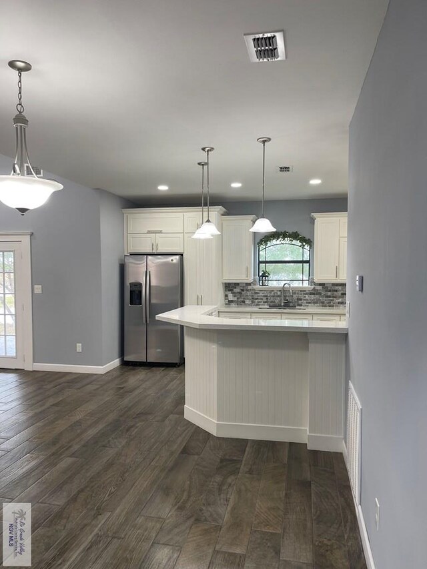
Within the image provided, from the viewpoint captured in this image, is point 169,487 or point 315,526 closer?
point 315,526

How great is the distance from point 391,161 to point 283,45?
0.92m

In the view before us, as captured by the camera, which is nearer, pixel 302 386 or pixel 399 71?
pixel 399 71

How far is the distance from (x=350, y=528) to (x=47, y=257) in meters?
4.96

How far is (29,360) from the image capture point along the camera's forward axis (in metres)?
5.88

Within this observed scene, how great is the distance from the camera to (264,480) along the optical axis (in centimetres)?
285

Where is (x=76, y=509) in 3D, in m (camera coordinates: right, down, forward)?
(-0.83, 1.37, 2.50)

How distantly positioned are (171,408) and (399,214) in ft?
11.2

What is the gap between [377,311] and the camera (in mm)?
1929

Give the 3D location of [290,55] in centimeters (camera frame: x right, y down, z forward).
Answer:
(41, -121, 218)

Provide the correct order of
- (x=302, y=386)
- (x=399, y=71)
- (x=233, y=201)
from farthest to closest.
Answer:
(x=233, y=201) > (x=302, y=386) > (x=399, y=71)

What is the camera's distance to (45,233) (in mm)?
5766

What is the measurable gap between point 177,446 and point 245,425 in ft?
2.00

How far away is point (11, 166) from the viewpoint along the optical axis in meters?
5.84

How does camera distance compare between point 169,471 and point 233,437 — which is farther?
point 233,437

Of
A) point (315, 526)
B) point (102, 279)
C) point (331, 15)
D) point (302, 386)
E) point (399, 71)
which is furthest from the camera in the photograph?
point (102, 279)

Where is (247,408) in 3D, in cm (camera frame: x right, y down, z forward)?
(29, 106, 353)

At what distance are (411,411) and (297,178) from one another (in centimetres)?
412

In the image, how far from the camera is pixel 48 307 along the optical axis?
5.79 m

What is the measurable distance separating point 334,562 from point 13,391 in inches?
163

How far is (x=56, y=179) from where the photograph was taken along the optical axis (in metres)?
5.67

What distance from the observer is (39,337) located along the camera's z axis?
5.84 metres

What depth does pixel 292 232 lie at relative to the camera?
21.3ft
